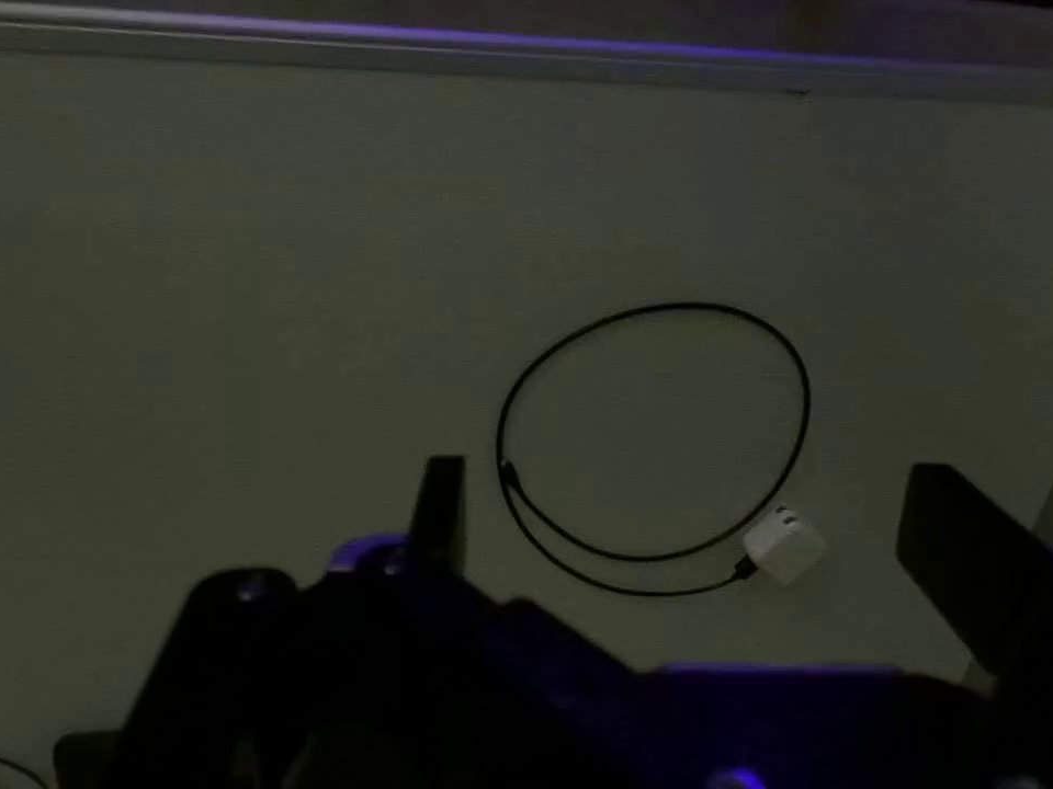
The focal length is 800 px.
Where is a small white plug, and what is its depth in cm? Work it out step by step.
Location: (787, 546)
Edge pixels: (761, 519), (804, 570)
Span in the image = √((804 - 761)² + (570 - 519)²) = 67 px
True span ≈ 4.7 cm
Depth = focal length × true span / span in the image = 800 × 4.7 / 67 = 56.1 cm
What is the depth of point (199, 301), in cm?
44.7
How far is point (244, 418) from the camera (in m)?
0.486
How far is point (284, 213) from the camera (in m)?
0.433
